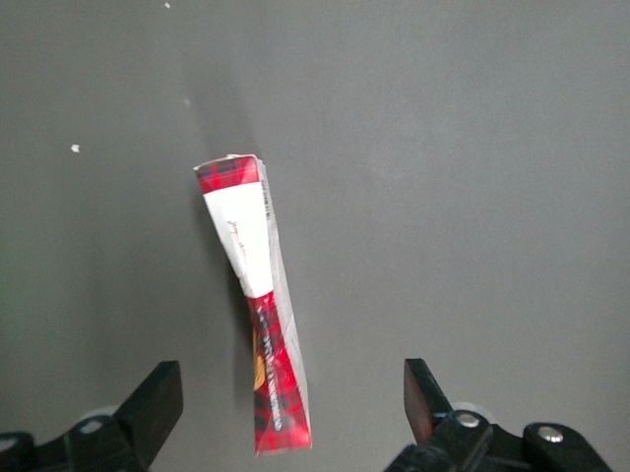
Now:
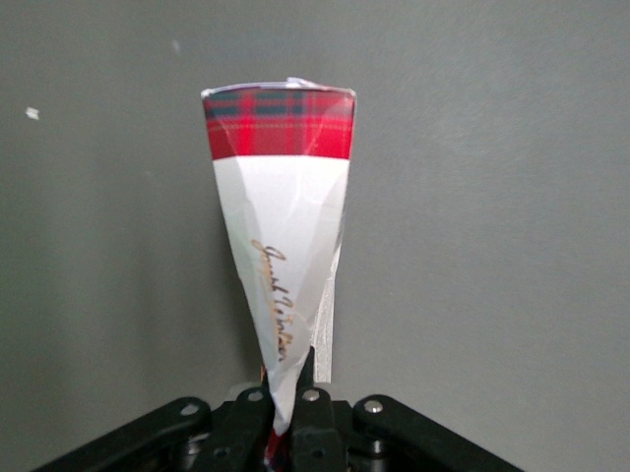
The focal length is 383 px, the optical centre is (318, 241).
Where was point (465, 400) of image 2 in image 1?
[395, 346]
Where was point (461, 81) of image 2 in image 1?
[383, 129]
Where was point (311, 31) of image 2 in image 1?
[283, 95]
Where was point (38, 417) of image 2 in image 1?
[75, 381]
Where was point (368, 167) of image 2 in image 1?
[324, 186]
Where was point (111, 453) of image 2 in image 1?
on the gripper
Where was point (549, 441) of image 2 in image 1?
[451, 370]
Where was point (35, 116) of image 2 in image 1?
[77, 150]
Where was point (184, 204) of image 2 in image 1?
[193, 213]
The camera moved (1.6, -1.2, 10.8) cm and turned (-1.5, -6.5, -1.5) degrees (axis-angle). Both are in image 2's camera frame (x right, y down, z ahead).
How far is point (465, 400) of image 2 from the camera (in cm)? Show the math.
In image 1: (395, 346)
Lens distortion: small
Corrected for the turn = (395, 346) rotated by (1.5, 6.5, 1.5) degrees = (438, 341)
Disparity in y = 341 - 400 = -59 px
Pixels from centre = 341 - 241 = 100 px
Depth = (focal length * move down - pixels from centre * move ahead) / disparity = (383 * (-1.2) - 100 * 10.8) / (-59) = (-459.6 - 1080) / (-59) = -1539.6 / (-59) = 26.1 cm
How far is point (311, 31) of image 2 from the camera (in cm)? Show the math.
In image 1: (283, 95)
Lens distortion: small
Corrected for the turn = (283, 95) rotated by (1.5, 6.5, 1.5) degrees = (330, 84)
Disparity in y = 84 - 31 = 53 px
Pixels from centre = 84 - 241 = -157 px
Depth = (focal length * move down - pixels from centre * move ahead) / disparity = (383 * (-1.2) - (-157) * 10.8) / 53 = (-459.6 - (-1695.6)) / 53 = 1236 / 53 = 23.3 cm
